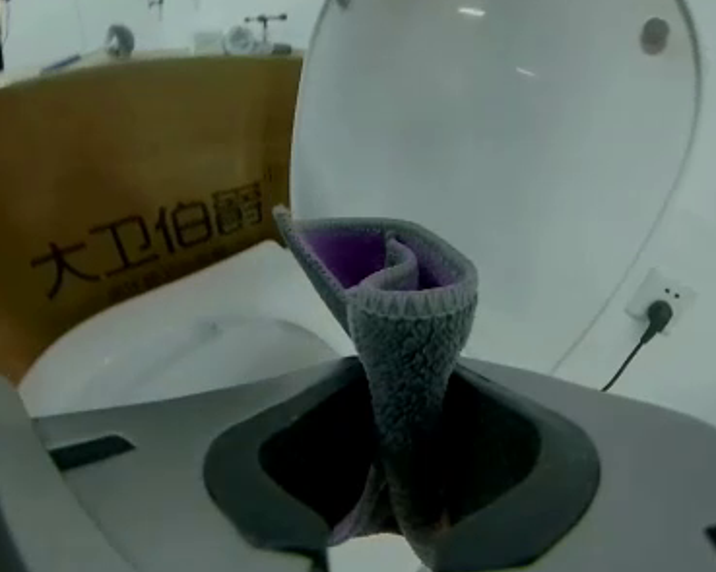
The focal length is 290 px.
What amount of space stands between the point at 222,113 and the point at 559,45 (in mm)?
404

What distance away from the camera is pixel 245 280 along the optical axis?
36.5 cm

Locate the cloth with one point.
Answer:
(408, 307)

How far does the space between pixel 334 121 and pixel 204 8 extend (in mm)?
1353

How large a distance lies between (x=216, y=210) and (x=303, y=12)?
1.815 feet

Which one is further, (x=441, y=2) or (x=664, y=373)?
(x=664, y=373)

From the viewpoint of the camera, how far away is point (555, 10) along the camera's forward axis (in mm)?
106

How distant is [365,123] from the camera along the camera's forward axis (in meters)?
0.261

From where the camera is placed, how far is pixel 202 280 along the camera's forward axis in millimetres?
356

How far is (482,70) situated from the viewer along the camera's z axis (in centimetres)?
16.8

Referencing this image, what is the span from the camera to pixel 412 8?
6.97 inches

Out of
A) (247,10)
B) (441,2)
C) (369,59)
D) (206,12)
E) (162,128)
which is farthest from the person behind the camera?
(206,12)

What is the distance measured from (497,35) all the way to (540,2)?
1.60 inches

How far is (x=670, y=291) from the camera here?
0.282m

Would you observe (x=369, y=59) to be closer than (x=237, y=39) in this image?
Yes

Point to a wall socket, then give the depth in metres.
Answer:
(658, 301), 0.299 metres

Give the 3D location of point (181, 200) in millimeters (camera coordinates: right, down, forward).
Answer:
(-260, -111, 390)

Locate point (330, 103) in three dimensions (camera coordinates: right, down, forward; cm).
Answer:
(-3.4, -18.6, 26.5)

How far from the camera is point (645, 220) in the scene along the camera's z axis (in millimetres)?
119
